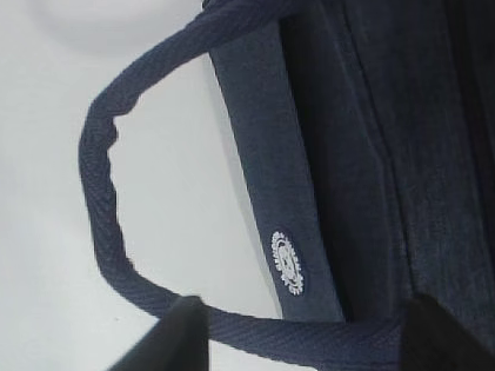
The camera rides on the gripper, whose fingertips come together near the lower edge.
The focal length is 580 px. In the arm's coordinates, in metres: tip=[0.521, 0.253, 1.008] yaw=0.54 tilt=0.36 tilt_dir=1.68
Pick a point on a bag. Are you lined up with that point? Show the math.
Bag: at (401, 60)
Spot straight below the gripper: (239, 225)
Gap right in the picture ≈ 0.032 m
Gap up in the picture ≈ 0.067 m
Picture right, in the arm's axes = (cos(yaw), sin(yaw)) = (cos(0.54), sin(0.54)) = (0.858, 0.514)
Picture up, in the arm's axes = (-sin(yaw), cos(yaw)) = (-0.514, 0.858)
Move = gap right × picture right + gap up × picture up = 0.032 × (0.858, 0.514) + 0.067 × (-0.514, 0.858) = (-0.007, 0.074) m
Target = tip + move = (0.521, 0.253) + (-0.007, 0.074) = (0.514, 0.327) m
Length of the move = √((-0.007)² + 0.074²) = 0.074 m
Lined up (within 0.02 m)? 0.074 ≥ 0.02, so no
